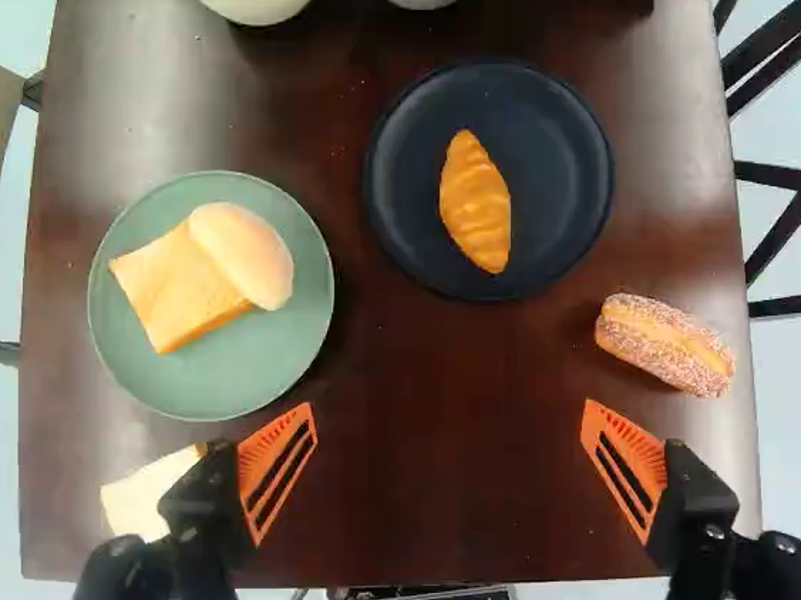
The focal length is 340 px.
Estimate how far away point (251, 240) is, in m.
0.307
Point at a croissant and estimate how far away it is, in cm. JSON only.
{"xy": [475, 201], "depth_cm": 31.9}
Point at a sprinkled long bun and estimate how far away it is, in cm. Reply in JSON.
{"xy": [665, 344], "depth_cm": 30.0}
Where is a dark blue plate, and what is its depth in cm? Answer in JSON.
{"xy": [558, 216], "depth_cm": 36.2}
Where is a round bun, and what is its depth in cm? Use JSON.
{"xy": [245, 252], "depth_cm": 30.7}
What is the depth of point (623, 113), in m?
0.369
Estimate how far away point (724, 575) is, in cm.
9.2
